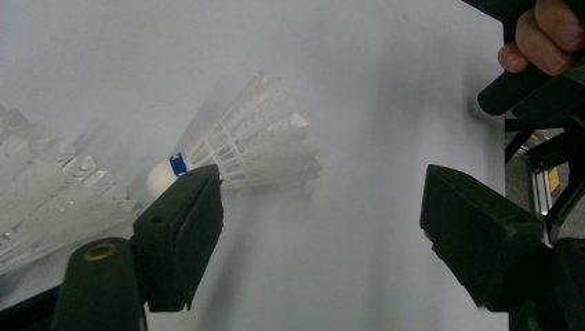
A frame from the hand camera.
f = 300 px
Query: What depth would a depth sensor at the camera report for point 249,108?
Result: 14.0 cm.
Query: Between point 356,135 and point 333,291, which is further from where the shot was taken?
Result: Point 356,135.
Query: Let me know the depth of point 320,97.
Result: 21.8 cm.
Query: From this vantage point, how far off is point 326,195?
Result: 18.3 cm.
